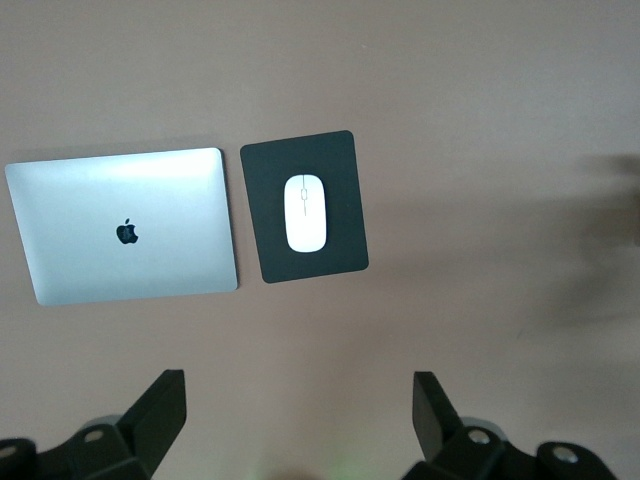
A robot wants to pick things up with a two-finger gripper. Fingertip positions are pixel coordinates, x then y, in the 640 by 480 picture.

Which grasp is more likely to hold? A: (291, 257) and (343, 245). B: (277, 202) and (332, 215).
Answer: B

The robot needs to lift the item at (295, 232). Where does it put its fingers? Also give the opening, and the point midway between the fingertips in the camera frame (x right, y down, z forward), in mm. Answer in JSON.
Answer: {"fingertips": [[279, 212], [332, 212]], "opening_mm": 79, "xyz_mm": [-25, -47, 571]}

